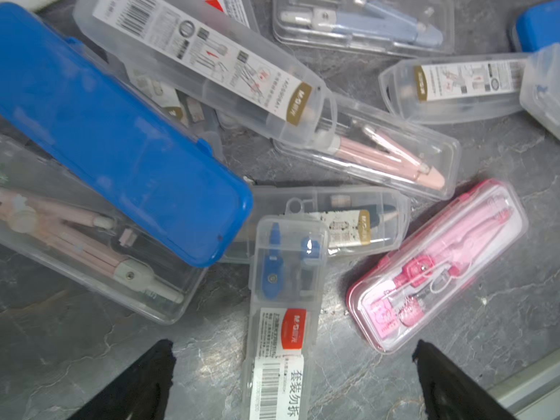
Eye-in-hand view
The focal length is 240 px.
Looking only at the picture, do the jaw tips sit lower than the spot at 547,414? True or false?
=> false
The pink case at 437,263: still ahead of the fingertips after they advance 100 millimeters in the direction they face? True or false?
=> false
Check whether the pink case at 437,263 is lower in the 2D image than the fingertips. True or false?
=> false
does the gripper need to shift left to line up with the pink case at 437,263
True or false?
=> false
